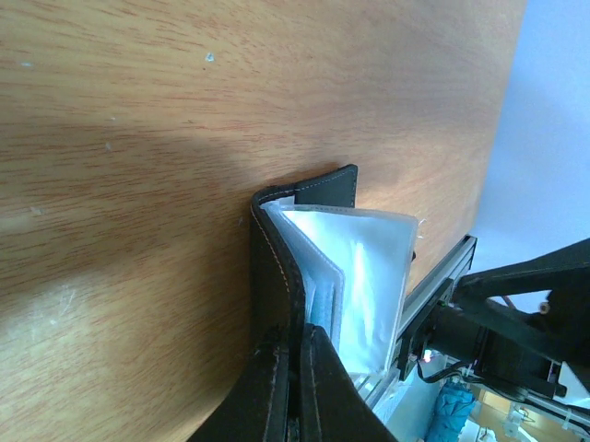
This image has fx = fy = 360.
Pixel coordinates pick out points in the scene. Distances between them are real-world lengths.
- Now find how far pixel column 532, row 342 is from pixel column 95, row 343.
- It comes to 18.5 centimetres.
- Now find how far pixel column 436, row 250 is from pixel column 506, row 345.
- It comes to 13.1 centimetres.
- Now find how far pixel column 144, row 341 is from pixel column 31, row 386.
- It comes to 3.3 centimetres.
